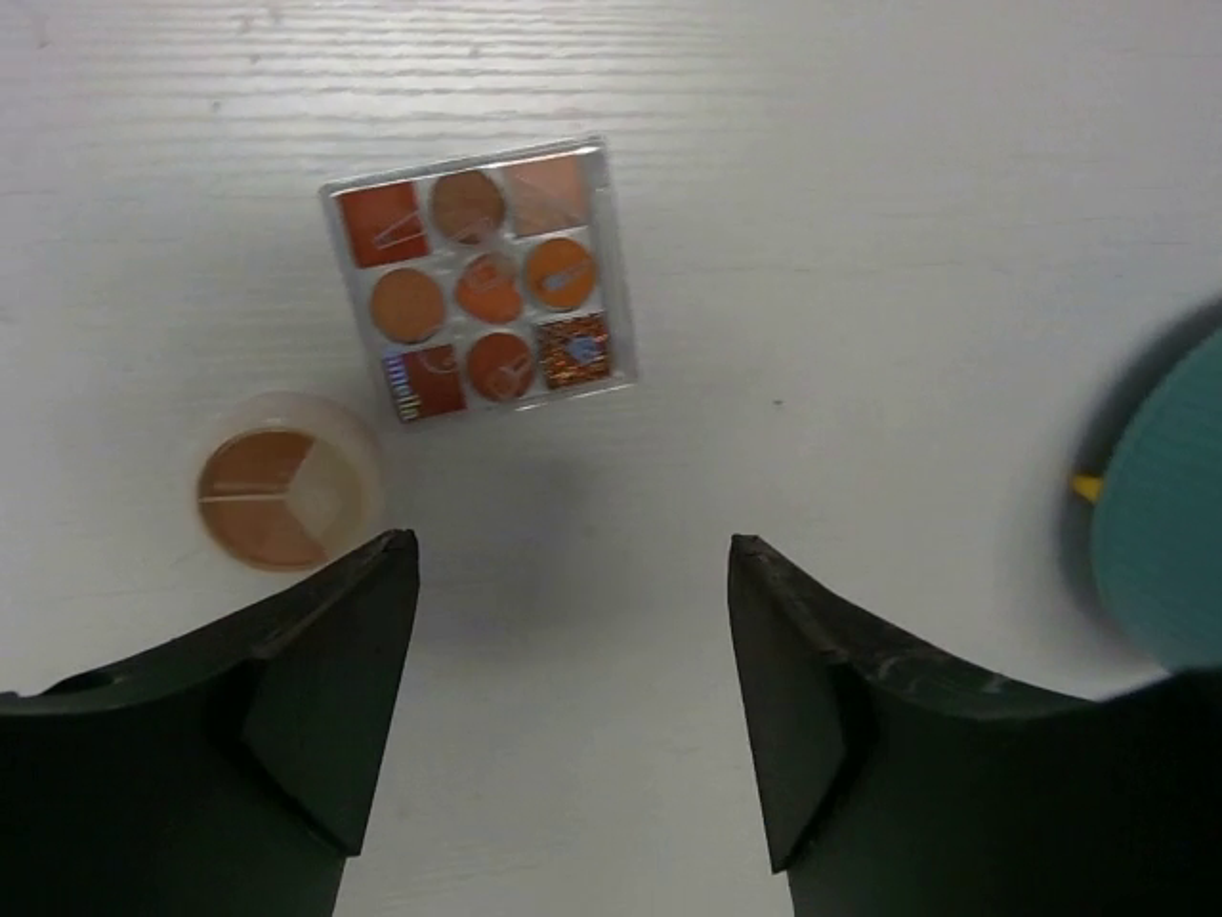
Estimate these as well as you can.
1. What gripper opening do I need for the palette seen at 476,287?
2.8 in
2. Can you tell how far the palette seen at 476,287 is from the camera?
7.8 in
